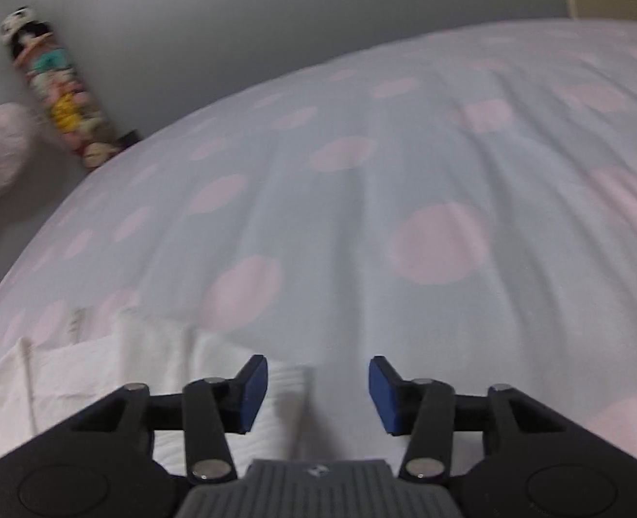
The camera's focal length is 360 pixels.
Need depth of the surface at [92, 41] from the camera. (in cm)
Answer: about 131.4 cm
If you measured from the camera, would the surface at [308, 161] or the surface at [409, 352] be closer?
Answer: the surface at [409, 352]
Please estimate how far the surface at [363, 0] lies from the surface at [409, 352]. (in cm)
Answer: about 145.9 cm
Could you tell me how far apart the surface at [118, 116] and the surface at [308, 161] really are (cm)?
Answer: about 178.9 cm
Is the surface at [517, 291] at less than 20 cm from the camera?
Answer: yes
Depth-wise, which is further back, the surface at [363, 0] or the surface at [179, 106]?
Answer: the surface at [179, 106]
